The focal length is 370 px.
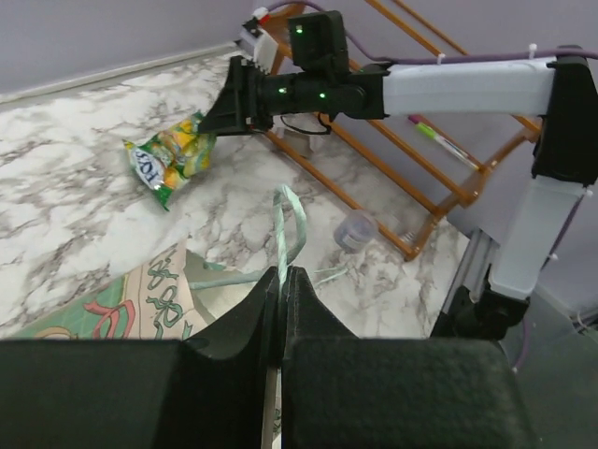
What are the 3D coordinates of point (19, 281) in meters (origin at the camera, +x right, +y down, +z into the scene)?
(-0.318, 0.058, 0.407)

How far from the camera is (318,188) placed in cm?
70.9

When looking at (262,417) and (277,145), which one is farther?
(277,145)

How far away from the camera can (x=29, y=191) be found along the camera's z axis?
470 mm

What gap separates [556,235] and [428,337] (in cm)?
25.9

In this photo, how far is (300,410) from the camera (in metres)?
0.030

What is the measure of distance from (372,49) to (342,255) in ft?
1.446

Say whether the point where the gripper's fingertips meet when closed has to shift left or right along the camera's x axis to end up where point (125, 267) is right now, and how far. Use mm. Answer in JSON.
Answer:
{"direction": "left", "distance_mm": 219}

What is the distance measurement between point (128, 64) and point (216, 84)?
16.9 cm

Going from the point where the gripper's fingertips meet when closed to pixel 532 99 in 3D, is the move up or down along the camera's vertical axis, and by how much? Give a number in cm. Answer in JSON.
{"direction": "up", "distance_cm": 15.4}

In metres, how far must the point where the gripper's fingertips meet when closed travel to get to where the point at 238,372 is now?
0.106

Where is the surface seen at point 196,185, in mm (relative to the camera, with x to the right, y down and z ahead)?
(-171, -71, 591)

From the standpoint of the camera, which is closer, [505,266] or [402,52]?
[505,266]

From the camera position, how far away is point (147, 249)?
492 mm

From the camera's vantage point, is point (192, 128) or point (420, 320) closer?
point (192, 128)

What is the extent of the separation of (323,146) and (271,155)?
13.9 centimetres

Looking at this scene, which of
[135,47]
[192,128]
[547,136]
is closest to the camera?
[547,136]

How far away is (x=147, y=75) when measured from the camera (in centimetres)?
69.5

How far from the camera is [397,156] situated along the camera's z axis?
0.810 meters

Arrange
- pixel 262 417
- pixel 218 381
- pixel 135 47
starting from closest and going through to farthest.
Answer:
pixel 218 381 < pixel 262 417 < pixel 135 47

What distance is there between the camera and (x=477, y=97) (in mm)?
404

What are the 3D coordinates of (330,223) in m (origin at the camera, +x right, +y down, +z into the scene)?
(0.051, -0.012, 0.667)

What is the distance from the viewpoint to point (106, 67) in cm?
66.0

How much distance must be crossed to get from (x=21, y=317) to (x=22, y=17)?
1.346 feet

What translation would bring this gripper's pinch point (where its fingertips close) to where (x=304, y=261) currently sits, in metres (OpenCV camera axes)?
(0.010, 0.033, 0.442)

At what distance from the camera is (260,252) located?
56.7 centimetres

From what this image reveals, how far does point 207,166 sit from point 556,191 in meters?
0.502
